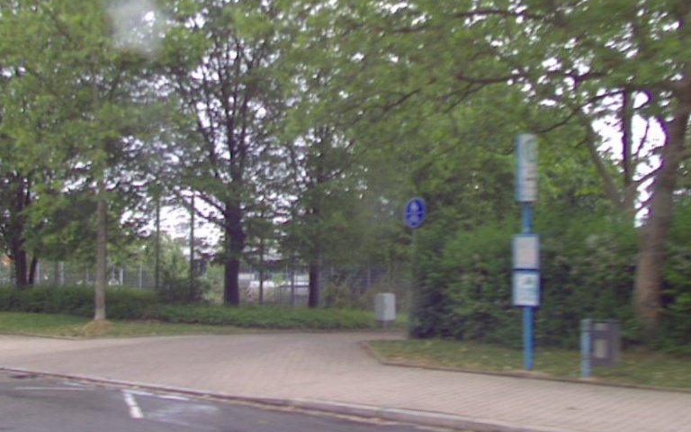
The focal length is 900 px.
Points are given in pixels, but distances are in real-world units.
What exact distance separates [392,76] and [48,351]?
8462 millimetres

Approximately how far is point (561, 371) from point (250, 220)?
11823 millimetres

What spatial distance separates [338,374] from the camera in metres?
13.2

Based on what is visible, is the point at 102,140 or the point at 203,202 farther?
the point at 203,202

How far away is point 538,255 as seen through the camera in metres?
12.7

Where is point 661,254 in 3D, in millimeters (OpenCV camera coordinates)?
(4715, 578, 14071)

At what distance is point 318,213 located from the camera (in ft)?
91.5

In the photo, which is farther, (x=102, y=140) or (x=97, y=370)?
(x=102, y=140)

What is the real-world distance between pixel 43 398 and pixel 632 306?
8.97 meters

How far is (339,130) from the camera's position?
18.1 metres

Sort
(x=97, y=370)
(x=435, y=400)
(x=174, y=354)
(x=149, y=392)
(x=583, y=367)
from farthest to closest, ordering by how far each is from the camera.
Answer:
(x=174, y=354)
(x=97, y=370)
(x=583, y=367)
(x=149, y=392)
(x=435, y=400)

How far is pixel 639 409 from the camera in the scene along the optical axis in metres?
10.3

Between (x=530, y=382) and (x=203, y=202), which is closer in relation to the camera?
(x=530, y=382)

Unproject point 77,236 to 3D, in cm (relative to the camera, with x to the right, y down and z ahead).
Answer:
(-679, 49, 2218)

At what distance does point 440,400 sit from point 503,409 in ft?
2.82

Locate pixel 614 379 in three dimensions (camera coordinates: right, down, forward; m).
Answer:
(3.50, 2.09, 12.12)

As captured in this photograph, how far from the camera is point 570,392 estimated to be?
37.9ft

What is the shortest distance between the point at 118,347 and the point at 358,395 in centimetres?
772

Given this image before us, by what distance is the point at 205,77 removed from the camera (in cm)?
2496

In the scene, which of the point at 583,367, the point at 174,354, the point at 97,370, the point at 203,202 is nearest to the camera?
the point at 583,367

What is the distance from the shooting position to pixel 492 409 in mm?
10324

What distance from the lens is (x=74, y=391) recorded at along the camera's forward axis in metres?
11.7

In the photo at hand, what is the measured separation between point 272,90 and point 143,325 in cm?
686
